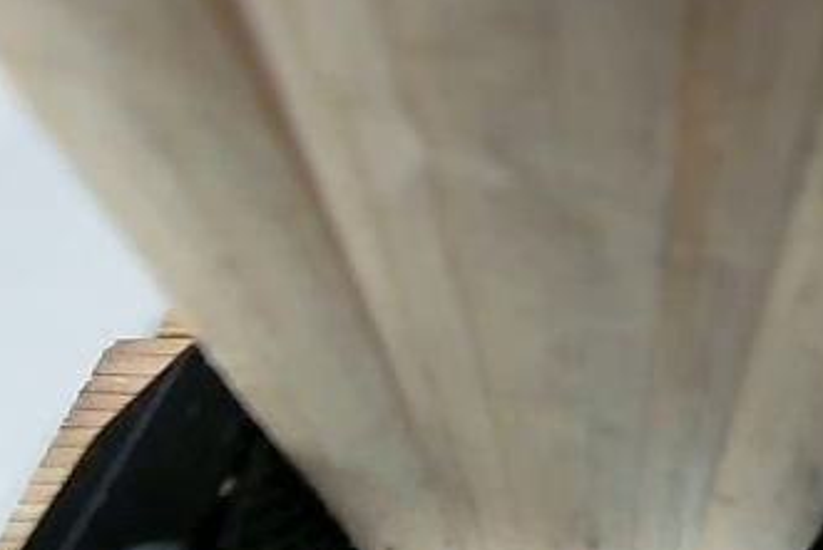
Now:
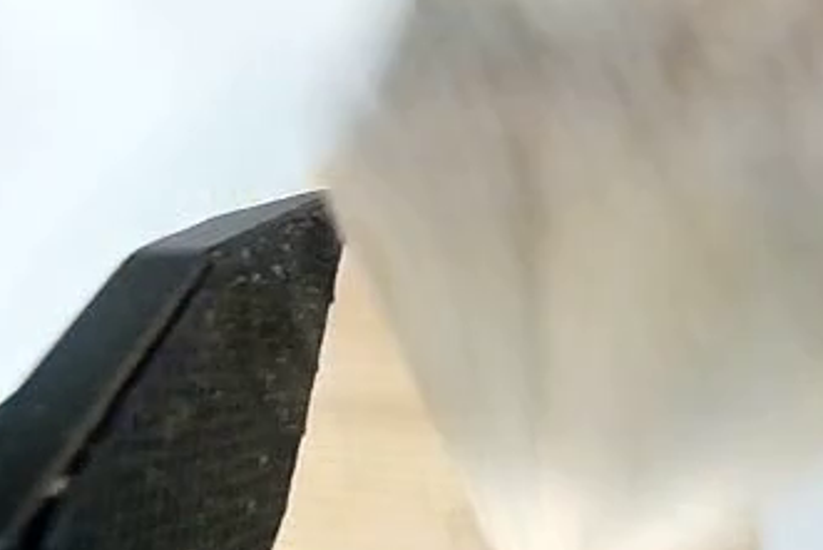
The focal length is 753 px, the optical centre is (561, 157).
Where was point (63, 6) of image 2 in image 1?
out of view
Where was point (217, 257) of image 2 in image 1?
on the gripper
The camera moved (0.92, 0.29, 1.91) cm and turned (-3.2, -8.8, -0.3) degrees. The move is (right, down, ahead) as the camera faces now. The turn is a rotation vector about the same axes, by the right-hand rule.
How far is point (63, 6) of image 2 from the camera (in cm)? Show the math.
Same point in image 1: out of view, so can't triangulate
Depth by eye ≈ 51.2 cm
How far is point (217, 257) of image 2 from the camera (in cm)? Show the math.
Same point in image 1: it moves with the camera, so can't triangulate
Depth by eye ≈ 7.1 cm
